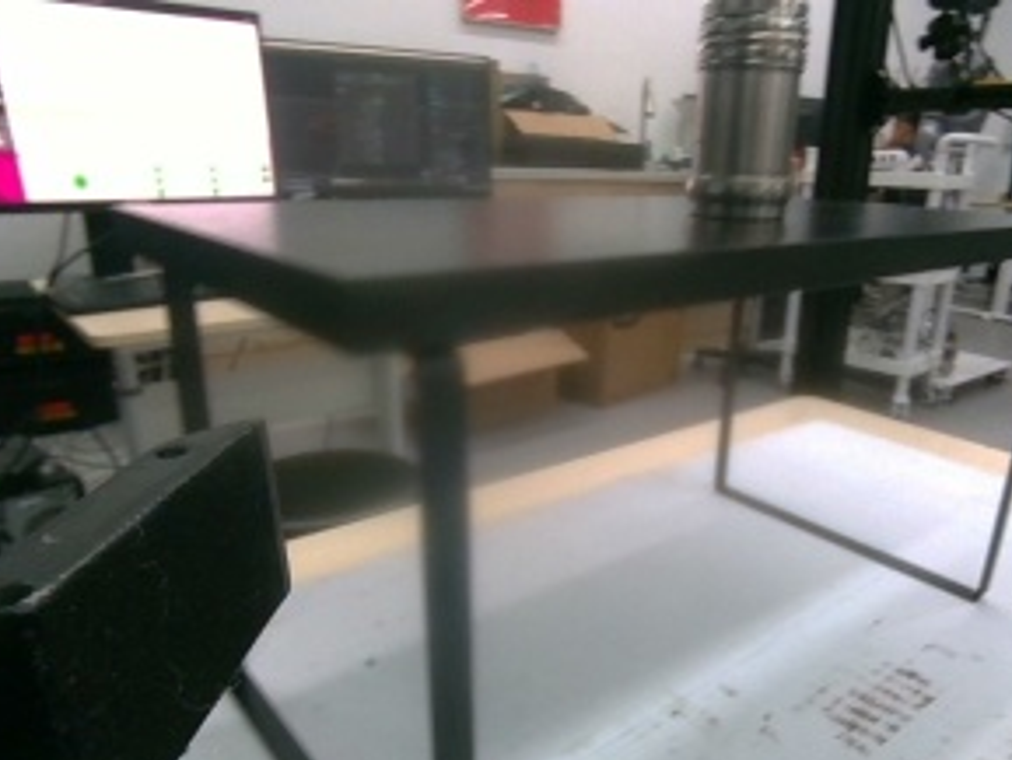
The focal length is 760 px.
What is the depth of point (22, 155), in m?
1.30
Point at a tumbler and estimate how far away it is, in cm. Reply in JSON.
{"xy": [751, 106], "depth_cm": 28.3}
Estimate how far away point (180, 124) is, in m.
1.43
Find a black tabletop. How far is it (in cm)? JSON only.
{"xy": [534, 257], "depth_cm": 17.0}
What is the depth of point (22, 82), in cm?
127.0
